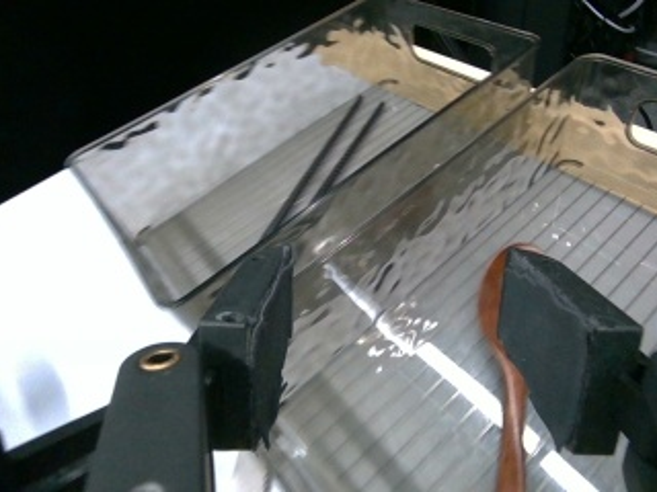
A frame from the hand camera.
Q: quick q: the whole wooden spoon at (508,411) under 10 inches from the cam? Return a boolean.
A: true
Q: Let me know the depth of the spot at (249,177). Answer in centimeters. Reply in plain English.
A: Measured from the camera, the spot at (249,177) is 35.4 centimeters away.
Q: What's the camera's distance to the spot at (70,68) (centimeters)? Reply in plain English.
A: In this image, the depth of the spot at (70,68) is roughly 52.5 centimeters.
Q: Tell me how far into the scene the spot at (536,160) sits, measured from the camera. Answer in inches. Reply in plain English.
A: The z-distance from the camera to the spot at (536,160) is 10.8 inches.
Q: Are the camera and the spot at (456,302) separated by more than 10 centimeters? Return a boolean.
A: true
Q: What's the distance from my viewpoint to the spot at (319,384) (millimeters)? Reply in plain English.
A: Looking through the camera, the spot at (319,384) is about 235 millimeters away.
